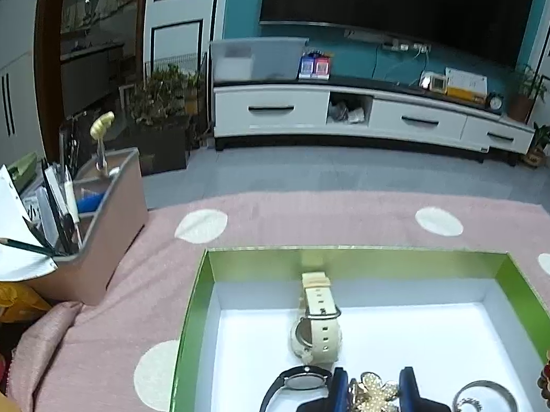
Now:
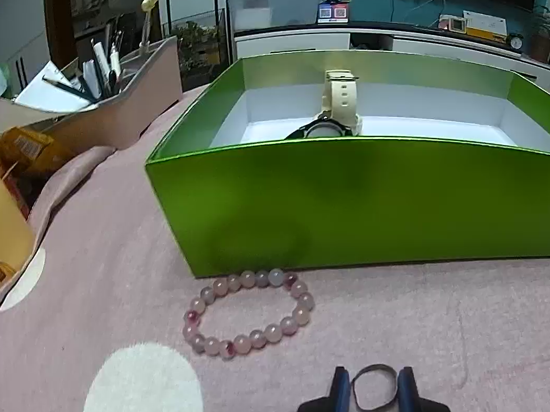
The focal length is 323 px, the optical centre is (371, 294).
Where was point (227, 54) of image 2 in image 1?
[205, 103]
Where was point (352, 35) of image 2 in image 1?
[332, 94]
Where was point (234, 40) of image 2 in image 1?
[214, 91]
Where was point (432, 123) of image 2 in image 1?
[413, 312]
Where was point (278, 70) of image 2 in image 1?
[249, 265]
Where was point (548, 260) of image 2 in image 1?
out of view
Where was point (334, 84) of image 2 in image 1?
[314, 324]
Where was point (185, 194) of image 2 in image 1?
out of view
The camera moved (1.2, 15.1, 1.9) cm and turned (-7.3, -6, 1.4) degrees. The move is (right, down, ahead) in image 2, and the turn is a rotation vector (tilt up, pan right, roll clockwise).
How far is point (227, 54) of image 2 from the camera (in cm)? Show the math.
In image 1: (205, 103)
Lens distortion: too large to triangulate
Depth ≈ 128.9 cm
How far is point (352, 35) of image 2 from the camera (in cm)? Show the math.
In image 1: (332, 94)
Lens distortion: too large to triangulate
Depth ≈ 133.4 cm
